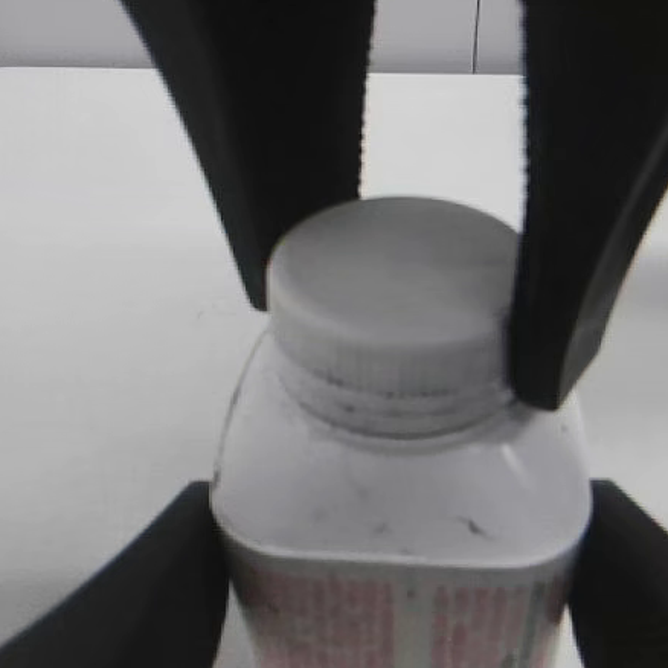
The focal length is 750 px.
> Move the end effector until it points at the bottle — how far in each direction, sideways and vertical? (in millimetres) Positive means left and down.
[0, -15]
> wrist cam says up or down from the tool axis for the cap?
up
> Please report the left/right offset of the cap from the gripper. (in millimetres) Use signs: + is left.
1
